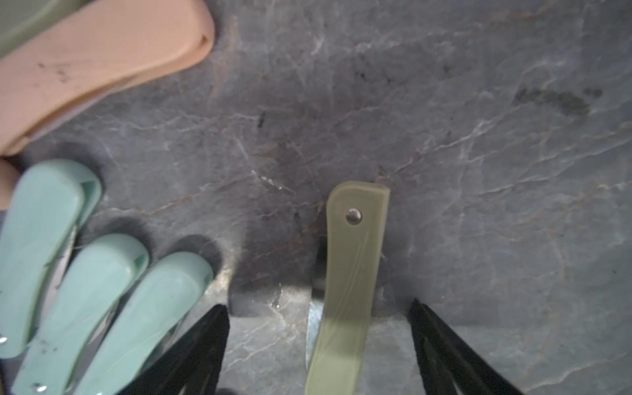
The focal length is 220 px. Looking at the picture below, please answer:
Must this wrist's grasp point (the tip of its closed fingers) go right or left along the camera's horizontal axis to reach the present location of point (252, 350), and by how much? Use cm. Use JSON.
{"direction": "left", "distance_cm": 3.1}

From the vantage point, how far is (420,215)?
0.286ft

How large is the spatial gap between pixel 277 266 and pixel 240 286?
0.019 metres

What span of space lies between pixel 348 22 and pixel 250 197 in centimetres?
6.7

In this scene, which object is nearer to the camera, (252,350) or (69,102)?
(69,102)

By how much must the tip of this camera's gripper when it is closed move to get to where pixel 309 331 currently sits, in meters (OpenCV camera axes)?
(-0.004, 0.008, 0.005)

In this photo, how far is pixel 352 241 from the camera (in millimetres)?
87

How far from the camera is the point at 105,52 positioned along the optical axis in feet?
0.224

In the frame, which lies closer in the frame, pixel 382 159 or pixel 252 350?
pixel 382 159

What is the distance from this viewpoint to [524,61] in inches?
2.93

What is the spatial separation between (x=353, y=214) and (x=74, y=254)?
0.380 ft

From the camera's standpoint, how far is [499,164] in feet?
0.270

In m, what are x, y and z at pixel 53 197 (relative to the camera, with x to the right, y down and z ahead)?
(-0.093, 0.001, 0.079)

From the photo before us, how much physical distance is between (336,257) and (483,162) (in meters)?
0.064

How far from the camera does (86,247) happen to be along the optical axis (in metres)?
0.084

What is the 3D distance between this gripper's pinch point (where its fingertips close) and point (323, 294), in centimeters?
1.0

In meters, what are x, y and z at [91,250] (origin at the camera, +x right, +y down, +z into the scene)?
(-0.084, 0.020, 0.083)

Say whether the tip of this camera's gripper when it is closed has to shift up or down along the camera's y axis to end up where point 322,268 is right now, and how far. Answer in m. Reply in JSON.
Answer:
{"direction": "up", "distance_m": 0.021}

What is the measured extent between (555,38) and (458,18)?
33mm

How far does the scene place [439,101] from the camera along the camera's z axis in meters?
0.078

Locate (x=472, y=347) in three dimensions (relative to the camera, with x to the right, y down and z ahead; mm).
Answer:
(71, 65, 100)

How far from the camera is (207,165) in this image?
8.4 centimetres

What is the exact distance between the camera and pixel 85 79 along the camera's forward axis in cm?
7.0
